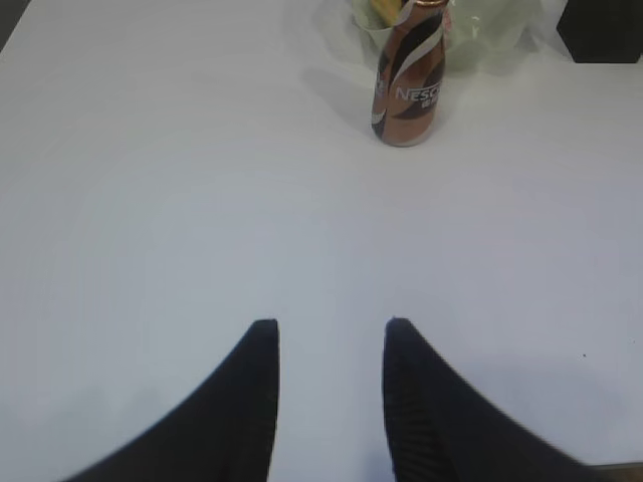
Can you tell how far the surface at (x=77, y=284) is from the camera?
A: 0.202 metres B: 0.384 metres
B
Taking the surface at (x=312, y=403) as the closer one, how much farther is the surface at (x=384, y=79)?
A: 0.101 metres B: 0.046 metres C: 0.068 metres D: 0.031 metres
A
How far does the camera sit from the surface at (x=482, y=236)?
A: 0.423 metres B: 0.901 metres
A
